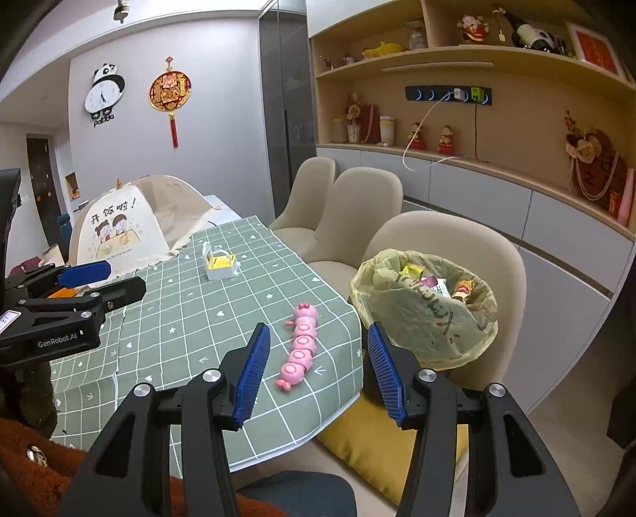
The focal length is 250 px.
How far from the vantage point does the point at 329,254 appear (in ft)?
3.95

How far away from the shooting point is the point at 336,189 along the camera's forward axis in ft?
3.59

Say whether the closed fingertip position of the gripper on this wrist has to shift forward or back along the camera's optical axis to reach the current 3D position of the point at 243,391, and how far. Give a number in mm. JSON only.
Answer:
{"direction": "back", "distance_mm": 55}

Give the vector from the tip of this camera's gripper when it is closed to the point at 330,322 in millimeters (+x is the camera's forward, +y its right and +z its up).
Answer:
(257, 18, -52)

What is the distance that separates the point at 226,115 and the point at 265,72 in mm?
510

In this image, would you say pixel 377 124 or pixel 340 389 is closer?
pixel 340 389

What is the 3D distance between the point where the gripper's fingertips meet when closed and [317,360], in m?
0.22

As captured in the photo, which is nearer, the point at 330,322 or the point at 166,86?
the point at 330,322

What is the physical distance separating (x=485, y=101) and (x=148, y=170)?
91.00 inches

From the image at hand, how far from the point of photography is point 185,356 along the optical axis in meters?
0.33

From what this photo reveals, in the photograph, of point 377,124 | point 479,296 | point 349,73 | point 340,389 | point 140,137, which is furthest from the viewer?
point 140,137

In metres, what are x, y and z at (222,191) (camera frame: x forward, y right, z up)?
(2.030, -0.873, 0.684)

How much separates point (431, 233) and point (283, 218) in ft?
4.03

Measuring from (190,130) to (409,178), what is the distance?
5.848 ft

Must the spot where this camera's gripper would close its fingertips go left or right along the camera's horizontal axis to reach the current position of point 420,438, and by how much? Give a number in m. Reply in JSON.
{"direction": "right", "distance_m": 0.027}

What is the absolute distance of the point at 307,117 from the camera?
1.39 metres

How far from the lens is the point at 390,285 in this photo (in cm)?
36.0

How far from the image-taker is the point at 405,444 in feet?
1.18

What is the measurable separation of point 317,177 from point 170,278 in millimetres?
1042

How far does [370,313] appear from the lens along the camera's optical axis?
0.41 meters

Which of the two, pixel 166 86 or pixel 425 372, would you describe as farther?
pixel 166 86

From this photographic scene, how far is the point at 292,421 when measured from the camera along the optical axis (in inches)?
9.86

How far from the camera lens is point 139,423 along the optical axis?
0.05m

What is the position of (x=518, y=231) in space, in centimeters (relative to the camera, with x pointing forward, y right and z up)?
(60.7, 65.8, 11.8)

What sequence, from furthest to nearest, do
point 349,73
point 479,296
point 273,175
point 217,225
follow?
point 273,175
point 349,73
point 217,225
point 479,296

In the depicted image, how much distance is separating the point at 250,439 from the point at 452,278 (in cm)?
46.7

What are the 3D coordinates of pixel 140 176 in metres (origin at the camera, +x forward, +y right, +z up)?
(1.548, -1.484, 0.760)
